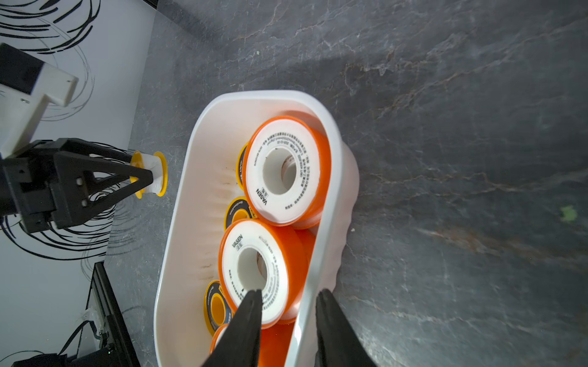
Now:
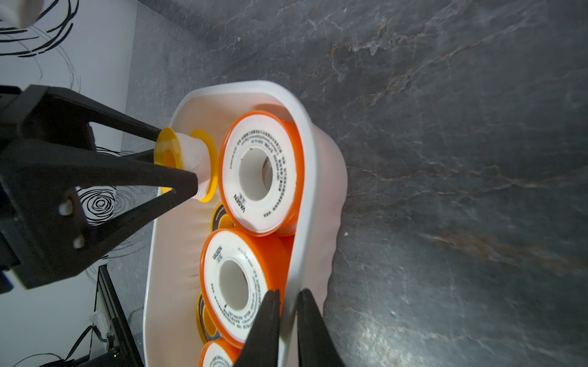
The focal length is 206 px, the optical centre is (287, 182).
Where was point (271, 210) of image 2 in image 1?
[293, 203]
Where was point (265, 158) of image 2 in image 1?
[287, 157]
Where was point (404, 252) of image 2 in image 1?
[405, 246]
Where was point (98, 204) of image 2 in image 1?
hidden
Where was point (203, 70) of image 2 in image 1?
[220, 78]
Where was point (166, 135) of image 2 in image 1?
moved
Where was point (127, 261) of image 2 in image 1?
[128, 257]
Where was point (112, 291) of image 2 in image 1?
[108, 288]
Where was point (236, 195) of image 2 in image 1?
[259, 190]
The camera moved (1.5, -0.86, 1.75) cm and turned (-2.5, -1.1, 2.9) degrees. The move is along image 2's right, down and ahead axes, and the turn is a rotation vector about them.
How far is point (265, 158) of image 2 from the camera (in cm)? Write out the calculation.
Match in image 1: (287, 157)
Lens distortion: small
Without the rotation = (287, 157) rotated by (2.5, 1.1, -2.9) degrees = (289, 148)
Shift in x = 289 - 265 = 24 px
Pixels from centre = 289 - 287 = 2 px
Depth = (focal length * move right - pixels from centre * move ahead) / shift = (206 * 1.5 - 2 * 1.75) / 24 = (309 - 3.5) / 24 = 305.5 / 24 = 12.7 cm
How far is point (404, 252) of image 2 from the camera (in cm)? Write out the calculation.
Match in image 1: (405, 246)
Lens distortion: small
Without the rotation = (405, 246) rotated by (2.5, 1.1, -2.9) degrees = (412, 231)
Shift in y = 231 - 252 = -21 px
Pixels from centre = 231 - 182 = 49 px
Depth = (focal length * move down - pixels from centre * move ahead) / shift = (206 * (-0.86) - 49 * 1.75) / (-21) = (-177.16 - 85.75) / (-21) = -262.91 / (-21) = 12.5 cm
